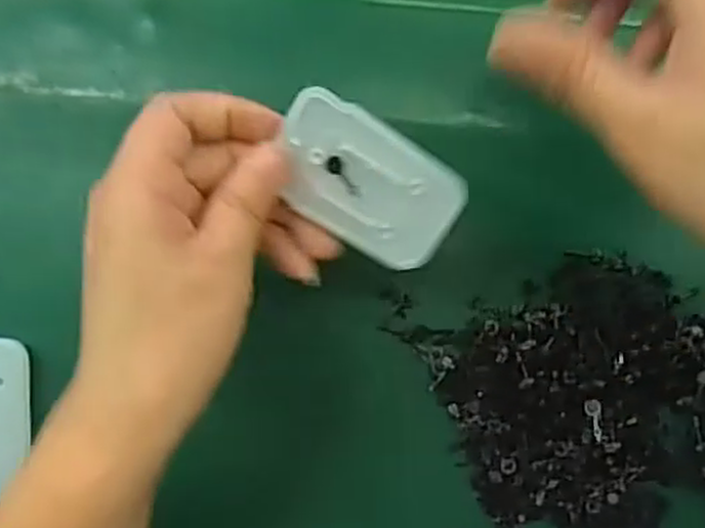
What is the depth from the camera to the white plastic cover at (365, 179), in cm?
29.1
